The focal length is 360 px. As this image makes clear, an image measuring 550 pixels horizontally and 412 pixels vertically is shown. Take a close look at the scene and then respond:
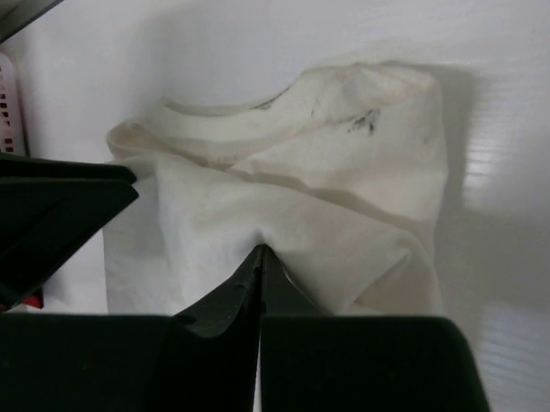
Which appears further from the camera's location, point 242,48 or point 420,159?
point 242,48

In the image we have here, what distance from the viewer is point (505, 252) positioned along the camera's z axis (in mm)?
123

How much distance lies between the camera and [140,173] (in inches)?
8.98

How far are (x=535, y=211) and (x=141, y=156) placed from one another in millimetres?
209

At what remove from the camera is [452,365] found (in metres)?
0.03

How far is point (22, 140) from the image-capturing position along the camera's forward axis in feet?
1.47

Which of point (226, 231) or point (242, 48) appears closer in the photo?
point (226, 231)

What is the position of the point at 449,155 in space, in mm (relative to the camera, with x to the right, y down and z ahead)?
(64, -19, 130)

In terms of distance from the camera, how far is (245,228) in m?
0.15

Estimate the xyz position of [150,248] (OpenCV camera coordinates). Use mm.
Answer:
(-79, 27, 227)

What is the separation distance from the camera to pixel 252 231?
150 millimetres

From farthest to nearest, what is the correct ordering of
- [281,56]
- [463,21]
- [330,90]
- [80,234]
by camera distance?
[80,234] > [281,56] > [330,90] > [463,21]

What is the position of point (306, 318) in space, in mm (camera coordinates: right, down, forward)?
(3, 11, 34)

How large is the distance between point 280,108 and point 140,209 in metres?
0.12

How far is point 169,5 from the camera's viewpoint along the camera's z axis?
22.3 cm

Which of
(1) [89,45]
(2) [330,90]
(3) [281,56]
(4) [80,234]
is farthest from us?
(1) [89,45]

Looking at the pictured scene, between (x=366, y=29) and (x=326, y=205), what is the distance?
7.3cm

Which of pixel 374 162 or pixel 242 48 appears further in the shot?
pixel 242 48

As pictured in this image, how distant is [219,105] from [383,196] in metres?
0.12

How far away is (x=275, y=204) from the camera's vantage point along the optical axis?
0.498 feet

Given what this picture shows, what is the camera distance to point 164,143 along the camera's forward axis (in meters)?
0.24

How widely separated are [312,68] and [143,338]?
15.2 centimetres

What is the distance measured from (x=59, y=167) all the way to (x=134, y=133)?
2.33 inches
